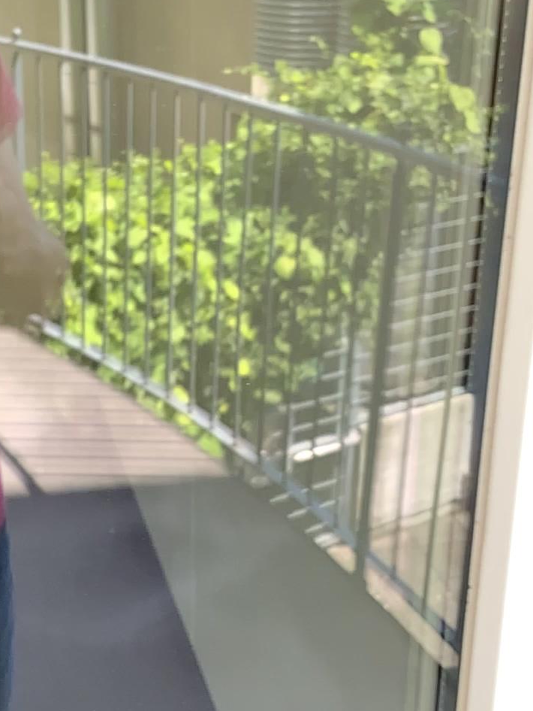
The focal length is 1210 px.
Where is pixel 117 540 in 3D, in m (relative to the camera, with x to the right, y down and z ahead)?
(-0.37, 0.45, 2.96)

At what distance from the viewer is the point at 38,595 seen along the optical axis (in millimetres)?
2757

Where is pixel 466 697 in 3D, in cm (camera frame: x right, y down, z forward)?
(7, 13, 46)

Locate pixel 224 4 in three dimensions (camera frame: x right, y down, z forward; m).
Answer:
(-0.06, -0.51, 1.76)

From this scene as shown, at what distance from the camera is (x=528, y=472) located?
0.41m

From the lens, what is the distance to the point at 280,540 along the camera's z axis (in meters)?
1.79

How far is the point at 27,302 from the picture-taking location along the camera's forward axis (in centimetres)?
99

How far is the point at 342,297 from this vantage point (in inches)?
56.8

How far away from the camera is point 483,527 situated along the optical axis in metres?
0.43

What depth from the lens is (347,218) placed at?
1398 millimetres

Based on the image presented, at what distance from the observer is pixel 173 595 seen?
7.86 feet

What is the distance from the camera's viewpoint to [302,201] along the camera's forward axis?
157 cm

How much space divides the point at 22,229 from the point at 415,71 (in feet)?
1.28
